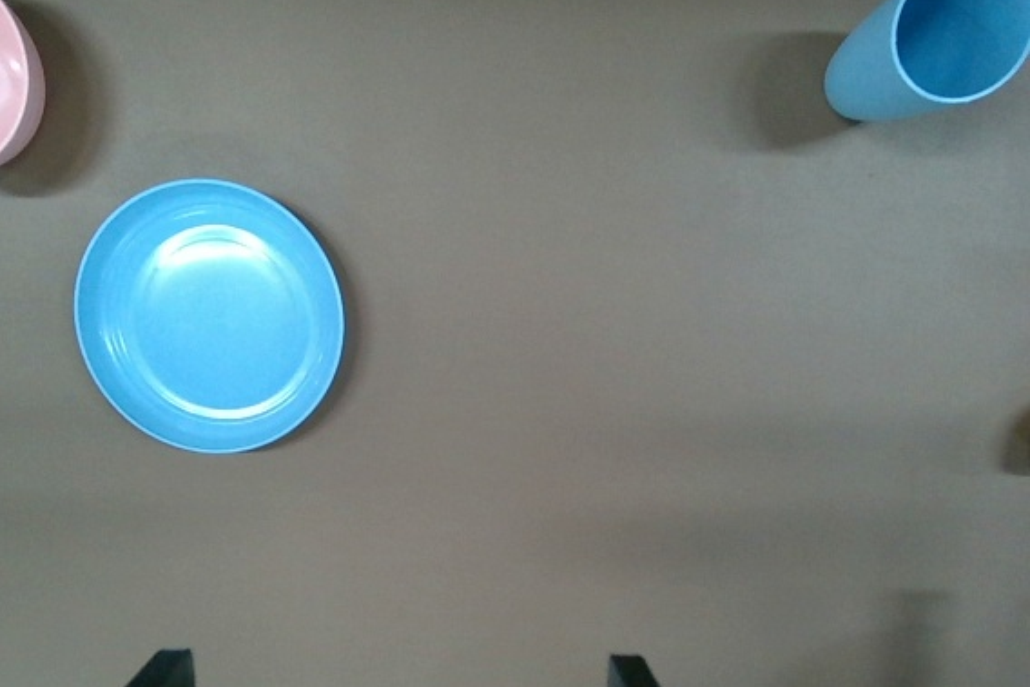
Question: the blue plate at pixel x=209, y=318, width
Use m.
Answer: 0.197 metres wide.

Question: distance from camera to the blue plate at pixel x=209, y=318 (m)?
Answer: That's 0.522 metres.

